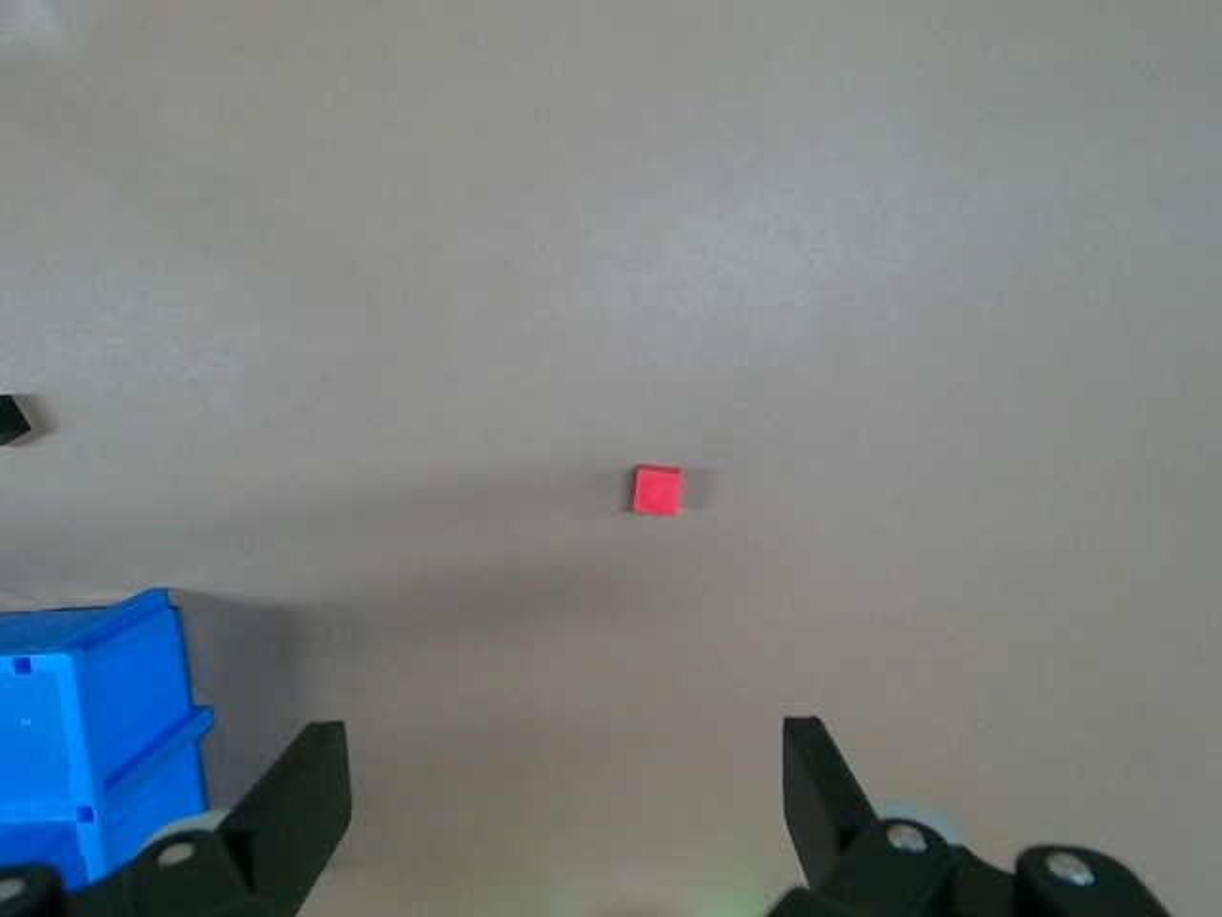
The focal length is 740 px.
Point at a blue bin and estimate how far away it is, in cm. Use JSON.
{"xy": [104, 726], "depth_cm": 55.8}
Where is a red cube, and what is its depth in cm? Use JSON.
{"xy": [659, 486], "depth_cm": 61.0}
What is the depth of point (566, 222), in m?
0.611
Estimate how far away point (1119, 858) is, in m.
0.672
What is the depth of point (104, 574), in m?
0.677
